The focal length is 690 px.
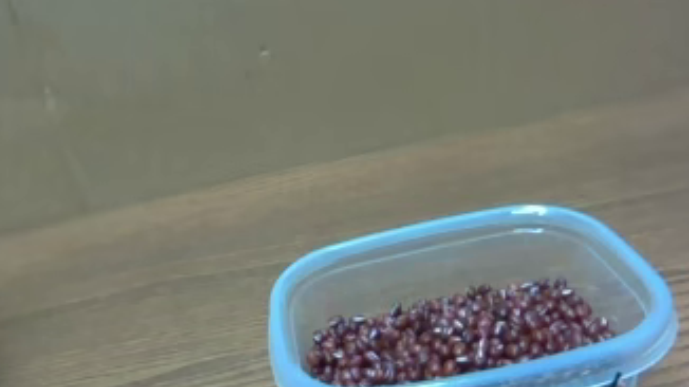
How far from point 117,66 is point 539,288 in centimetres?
39.3

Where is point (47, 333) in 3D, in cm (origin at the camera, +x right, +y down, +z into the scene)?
(-20.6, 9.7, 45.2)

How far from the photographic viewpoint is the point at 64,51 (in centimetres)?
55.5

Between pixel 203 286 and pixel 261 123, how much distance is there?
0.613 feet

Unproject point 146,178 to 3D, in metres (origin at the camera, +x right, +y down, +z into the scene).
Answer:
(-0.183, -0.014, 0.616)

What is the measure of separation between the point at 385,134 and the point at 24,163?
1.082 feet

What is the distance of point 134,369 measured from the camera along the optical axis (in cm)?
40.5

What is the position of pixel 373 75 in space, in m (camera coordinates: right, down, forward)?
(0.022, -0.102, 0.606)

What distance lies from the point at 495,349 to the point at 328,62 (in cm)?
34.7

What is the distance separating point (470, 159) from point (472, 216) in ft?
0.777

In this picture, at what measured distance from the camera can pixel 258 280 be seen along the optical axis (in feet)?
1.554

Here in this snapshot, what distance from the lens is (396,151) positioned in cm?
62.8

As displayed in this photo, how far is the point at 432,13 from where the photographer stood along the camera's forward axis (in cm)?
59.0

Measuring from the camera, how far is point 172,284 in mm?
485

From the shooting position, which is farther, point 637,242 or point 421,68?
point 421,68

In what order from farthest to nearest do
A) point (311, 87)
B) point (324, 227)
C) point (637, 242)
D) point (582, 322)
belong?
point (311, 87) → point (324, 227) → point (637, 242) → point (582, 322)

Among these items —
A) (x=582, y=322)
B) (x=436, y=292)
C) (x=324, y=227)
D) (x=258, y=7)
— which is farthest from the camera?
(x=258, y=7)

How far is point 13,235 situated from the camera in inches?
23.93

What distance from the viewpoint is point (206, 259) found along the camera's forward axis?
0.509 metres

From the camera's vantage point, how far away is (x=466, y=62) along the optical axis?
61.3 centimetres

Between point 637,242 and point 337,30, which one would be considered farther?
point 337,30

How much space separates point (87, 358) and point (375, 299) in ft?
0.644

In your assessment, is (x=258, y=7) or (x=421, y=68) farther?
(x=421, y=68)
